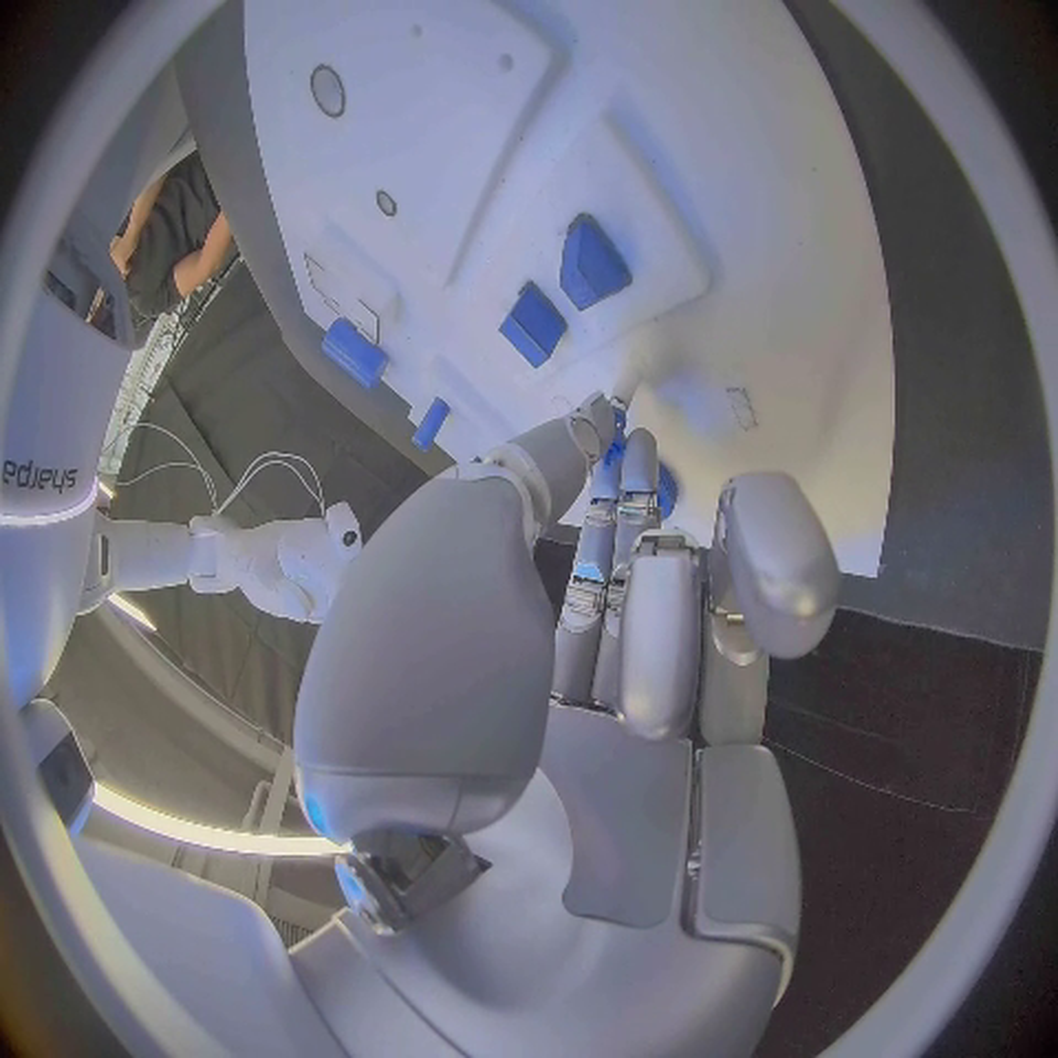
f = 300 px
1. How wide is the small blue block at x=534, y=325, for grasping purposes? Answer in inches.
Around 0.8 inches across.
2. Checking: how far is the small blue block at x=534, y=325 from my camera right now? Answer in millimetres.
Approximately 106 millimetres.
